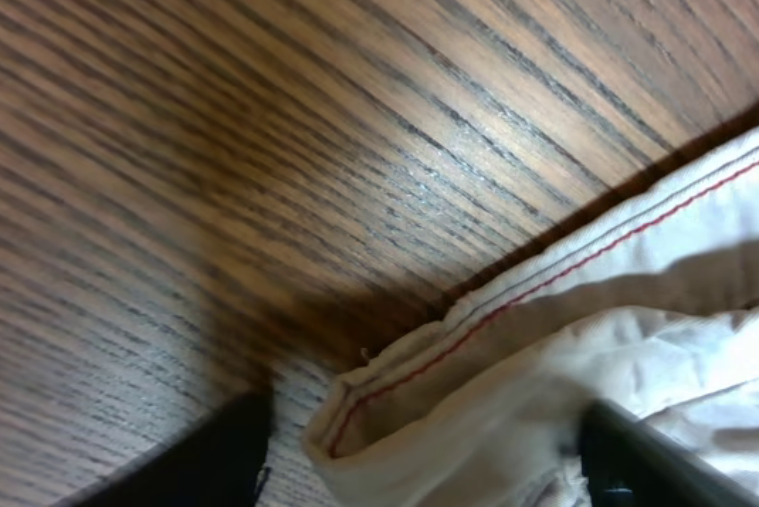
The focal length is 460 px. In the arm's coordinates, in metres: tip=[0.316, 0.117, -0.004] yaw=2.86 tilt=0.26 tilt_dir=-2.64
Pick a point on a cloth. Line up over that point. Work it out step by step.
Cloth: pixel (693, 313)
Going straight down, the gripper lands at: (423, 415)
Offset right in the picture ≈ 0.059 m
Offset up in the picture ≈ 0.020 m
Picture right, in the arm's axes = (cos(yaw), sin(yaw)) = (cos(2.86), sin(2.86)) = (-0.961, 0.278)
Picture up, in the arm's axes = (-sin(yaw), cos(yaw)) = (-0.278, -0.961)
Move = offset right × picture right + offset up × picture up = 0.059 × (-0.961, 0.278) + 0.020 × (-0.278, -0.961) = (-0.062, -0.003) m
Goal = tip + move = (0.316, 0.117) + (-0.062, -0.003) = (0.254, 0.114) m
Length of the move = √((-0.062)² + (-0.003)²) = 0.062 m
Lined up before moving (within 0.02 m)? 0.062 ≥ 0.02, so no
